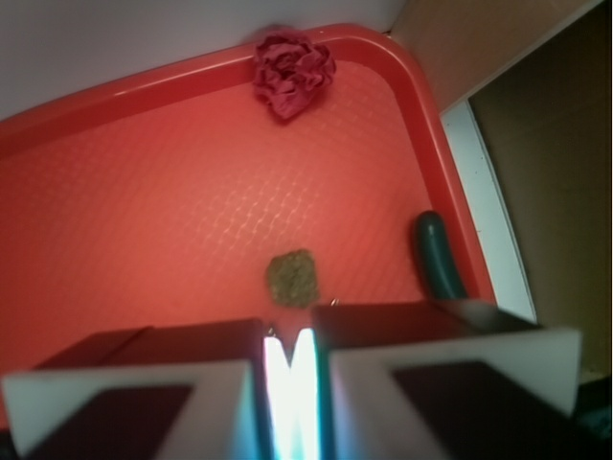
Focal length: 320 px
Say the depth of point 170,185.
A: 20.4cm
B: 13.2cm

A: 20.4cm

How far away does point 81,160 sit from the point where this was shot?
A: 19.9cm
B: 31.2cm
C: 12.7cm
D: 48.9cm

A: 19.9cm

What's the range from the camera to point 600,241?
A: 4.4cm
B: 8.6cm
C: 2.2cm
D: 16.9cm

D: 16.9cm

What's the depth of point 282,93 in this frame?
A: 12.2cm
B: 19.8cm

B: 19.8cm

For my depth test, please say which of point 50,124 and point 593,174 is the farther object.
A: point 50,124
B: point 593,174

A: point 50,124

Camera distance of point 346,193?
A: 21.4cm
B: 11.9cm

A: 21.4cm

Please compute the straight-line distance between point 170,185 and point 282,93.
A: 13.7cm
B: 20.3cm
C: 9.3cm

C: 9.3cm

